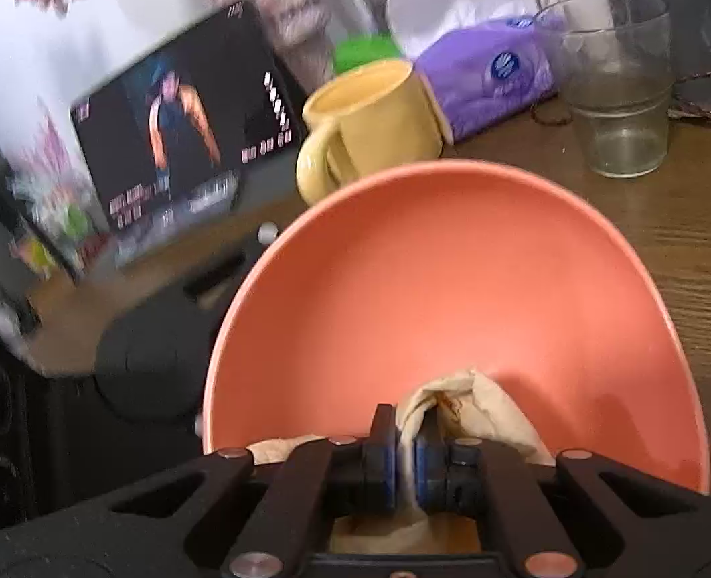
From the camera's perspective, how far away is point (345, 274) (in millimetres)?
150

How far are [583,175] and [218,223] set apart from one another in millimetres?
348

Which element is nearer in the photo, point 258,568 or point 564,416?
point 258,568

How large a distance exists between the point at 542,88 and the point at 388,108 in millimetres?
144

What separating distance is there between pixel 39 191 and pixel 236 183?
1.862m

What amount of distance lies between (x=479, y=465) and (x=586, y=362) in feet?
0.230

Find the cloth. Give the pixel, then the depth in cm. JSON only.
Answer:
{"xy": [469, 402], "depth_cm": 12.3}

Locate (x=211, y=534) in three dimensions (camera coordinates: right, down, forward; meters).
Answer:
(-0.023, 0.037, 0.068)

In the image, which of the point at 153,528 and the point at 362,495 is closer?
the point at 153,528

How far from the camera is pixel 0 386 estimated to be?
0.107 m

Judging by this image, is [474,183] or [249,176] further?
[249,176]

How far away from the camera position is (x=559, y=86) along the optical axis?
0.929ft

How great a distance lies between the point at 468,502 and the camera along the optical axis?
0.299ft

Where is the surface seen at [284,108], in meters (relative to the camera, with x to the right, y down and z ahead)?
(-0.082, -0.202, 0.533)

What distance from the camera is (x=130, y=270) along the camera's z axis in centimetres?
52.8

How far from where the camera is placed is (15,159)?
1906 millimetres

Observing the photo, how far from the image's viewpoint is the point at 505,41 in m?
0.362

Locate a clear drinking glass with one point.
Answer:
(616, 87)

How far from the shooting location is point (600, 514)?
0.063m

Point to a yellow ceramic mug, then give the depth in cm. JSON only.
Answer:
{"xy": [369, 120], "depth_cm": 36.1}

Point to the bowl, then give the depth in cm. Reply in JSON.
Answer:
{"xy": [456, 308], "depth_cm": 15.9}
